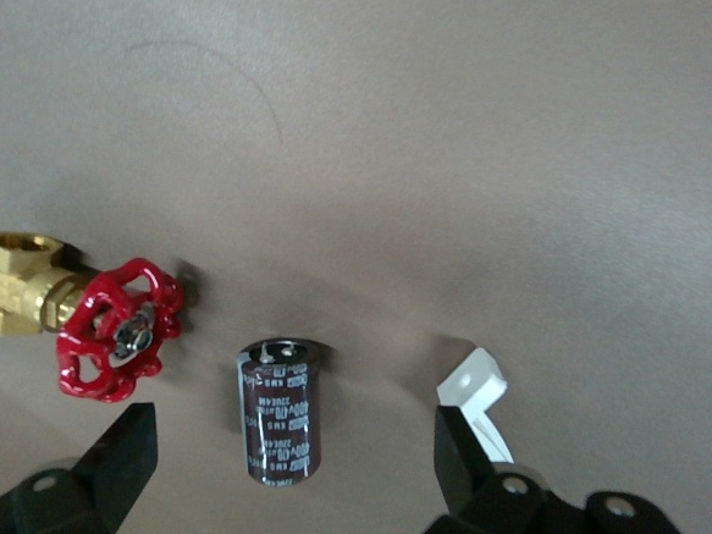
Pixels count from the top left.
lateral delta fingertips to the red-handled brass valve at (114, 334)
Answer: It's 5.7 centimeters left.
